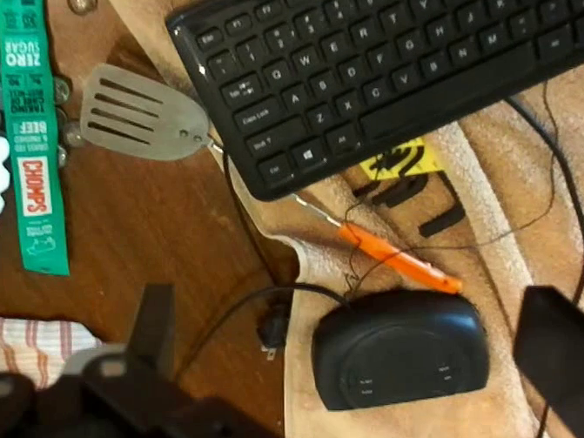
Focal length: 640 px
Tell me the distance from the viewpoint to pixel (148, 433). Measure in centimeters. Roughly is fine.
9cm.

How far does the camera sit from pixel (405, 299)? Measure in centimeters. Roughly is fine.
50cm.

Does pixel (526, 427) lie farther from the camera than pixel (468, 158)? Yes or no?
Yes.

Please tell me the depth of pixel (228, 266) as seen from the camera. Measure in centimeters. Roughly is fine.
50cm.

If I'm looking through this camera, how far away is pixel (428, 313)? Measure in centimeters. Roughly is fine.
49cm.

